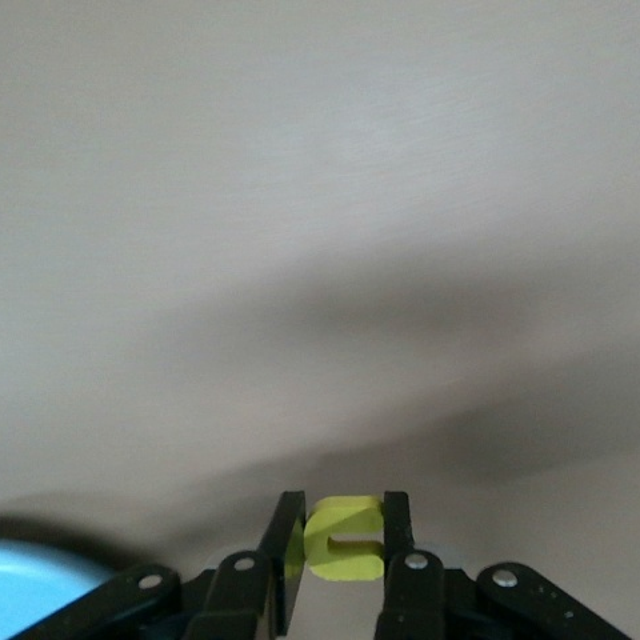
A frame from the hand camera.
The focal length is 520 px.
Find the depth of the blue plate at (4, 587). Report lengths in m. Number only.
0.200

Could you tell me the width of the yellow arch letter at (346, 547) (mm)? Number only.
21

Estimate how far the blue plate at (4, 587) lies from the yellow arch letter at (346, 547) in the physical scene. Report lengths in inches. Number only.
6.0

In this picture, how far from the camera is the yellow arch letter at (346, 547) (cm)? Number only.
14.4

